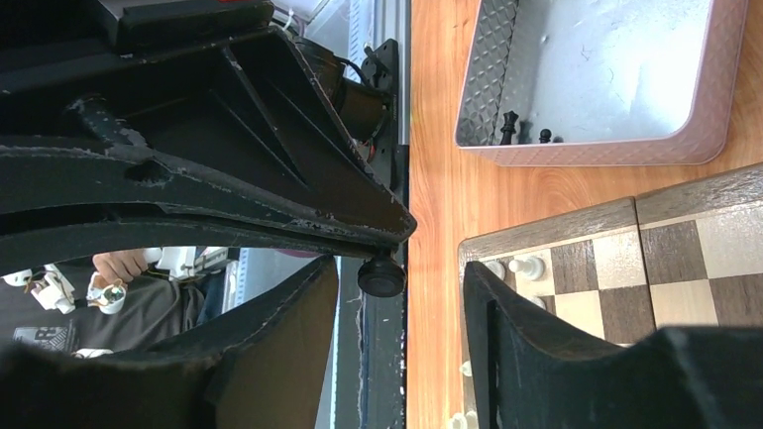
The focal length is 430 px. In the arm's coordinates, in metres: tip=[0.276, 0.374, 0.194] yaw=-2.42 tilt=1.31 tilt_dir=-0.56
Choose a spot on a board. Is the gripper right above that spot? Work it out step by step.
Board: pixel (681, 256)
Going straight down, the gripper lands at: (399, 266)
Offset right in the picture ≈ 0.048 m
Offset up in the picture ≈ 0.018 m
Picture right, in the arm's axes = (cos(yaw), sin(yaw)) = (cos(-2.42), sin(-2.42)) = (-0.751, -0.661)
Picture up, in the arm's axes = (-sin(yaw), cos(yaw)) = (0.661, -0.751)
Move = offset right × picture right + offset up × picture up = 0.048 × (-0.751, -0.661) + 0.018 × (0.661, -0.751) = (-0.024, -0.045) m
Goal = tip + move = (0.276, 0.374) + (-0.024, -0.045) = (0.252, 0.329) m
Distance to move = √((-0.024)² + (-0.045)²) = 0.051 m
Lined up (within 0.02 m)? 0.051 ≥ 0.02, so no
